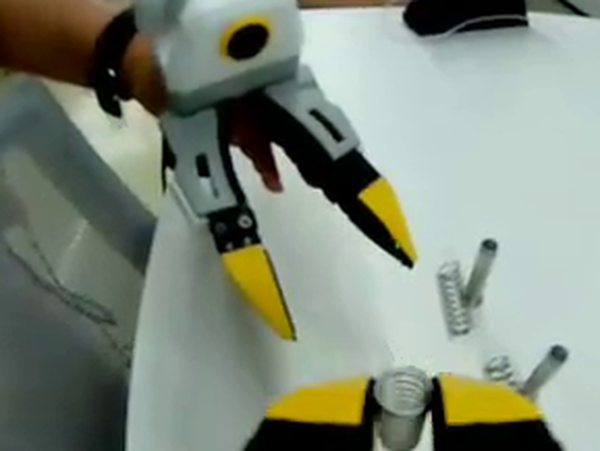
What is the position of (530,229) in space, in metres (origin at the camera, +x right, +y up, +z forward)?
(0.184, -0.007, 0.318)

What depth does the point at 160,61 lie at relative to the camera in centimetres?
20.2

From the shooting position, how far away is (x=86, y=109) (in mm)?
2177

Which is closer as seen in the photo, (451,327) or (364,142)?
(451,327)

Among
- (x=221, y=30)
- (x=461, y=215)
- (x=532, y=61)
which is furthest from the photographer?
(x=532, y=61)

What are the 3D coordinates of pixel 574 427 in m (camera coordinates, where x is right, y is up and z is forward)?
(0.154, -0.129, 0.206)

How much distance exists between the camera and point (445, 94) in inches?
18.46

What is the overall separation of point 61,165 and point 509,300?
336 mm

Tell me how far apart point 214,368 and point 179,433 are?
0.161ft

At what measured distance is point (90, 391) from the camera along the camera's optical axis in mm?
281

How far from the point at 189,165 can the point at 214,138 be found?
0.020 metres

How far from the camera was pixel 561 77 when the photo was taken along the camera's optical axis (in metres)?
0.492

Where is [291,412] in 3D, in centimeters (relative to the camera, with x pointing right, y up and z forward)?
(-0.3, -3.9, 8.6)

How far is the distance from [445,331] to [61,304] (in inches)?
11.69

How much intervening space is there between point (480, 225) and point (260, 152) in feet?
0.595

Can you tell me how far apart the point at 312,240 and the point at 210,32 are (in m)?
0.189

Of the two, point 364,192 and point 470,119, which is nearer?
point 364,192

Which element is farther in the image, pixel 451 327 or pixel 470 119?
pixel 470 119

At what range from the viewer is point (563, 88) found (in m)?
0.473

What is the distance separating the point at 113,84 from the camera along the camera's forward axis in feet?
0.896

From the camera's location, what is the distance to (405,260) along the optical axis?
22.3cm

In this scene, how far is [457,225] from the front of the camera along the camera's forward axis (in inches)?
12.99

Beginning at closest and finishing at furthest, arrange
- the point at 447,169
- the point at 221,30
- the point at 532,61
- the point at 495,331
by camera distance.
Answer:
the point at 221,30, the point at 495,331, the point at 447,169, the point at 532,61
